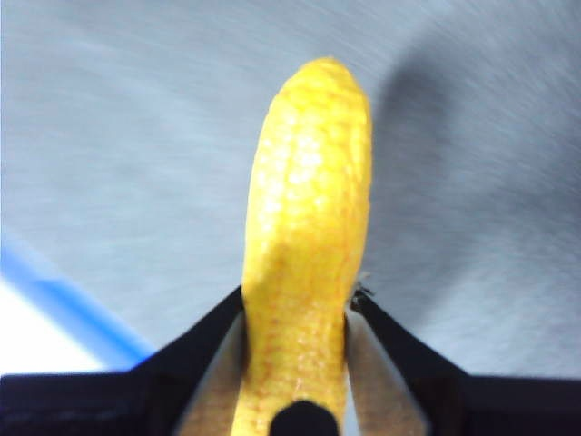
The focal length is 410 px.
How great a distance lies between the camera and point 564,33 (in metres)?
0.160

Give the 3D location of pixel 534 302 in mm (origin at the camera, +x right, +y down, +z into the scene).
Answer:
(104, 38, 181)

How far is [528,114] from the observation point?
0.169m

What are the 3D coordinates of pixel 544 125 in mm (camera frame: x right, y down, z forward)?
(101, -37, 168)

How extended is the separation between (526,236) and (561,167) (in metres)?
0.031

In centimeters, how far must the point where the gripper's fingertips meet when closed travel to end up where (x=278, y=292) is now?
3.0

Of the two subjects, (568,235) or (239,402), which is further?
(568,235)

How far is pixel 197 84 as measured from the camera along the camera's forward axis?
195 millimetres

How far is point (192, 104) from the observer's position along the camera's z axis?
197mm

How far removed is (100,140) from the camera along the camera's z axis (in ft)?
0.693

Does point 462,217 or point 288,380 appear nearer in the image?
point 288,380

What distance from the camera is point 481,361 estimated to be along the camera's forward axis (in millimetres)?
190

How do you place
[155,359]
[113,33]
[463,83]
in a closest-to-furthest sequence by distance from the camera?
1. [155,359]
2. [463,83]
3. [113,33]

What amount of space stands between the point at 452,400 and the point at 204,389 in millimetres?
47

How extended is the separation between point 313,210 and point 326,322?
1.18 inches

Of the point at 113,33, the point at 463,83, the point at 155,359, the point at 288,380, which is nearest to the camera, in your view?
the point at 155,359

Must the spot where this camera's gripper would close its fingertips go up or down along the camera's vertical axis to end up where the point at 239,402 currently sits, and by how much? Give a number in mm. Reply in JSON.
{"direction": "down", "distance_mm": 24}

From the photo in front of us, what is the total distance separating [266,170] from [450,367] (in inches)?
2.43

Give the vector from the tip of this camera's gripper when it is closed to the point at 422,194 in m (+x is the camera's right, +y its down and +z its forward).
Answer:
(0.056, -0.036, 0.049)

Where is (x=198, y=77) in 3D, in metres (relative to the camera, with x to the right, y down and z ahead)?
(-0.047, -0.066, 0.194)

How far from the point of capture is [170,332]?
223 millimetres

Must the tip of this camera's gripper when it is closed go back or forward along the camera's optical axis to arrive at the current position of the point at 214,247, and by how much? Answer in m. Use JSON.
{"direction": "forward", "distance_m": 0.075}

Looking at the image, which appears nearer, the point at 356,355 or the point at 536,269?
the point at 356,355

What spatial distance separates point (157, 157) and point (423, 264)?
0.457ft

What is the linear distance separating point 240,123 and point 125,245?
9.1 centimetres

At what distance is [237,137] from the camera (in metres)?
0.196

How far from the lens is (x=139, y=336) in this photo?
0.227m
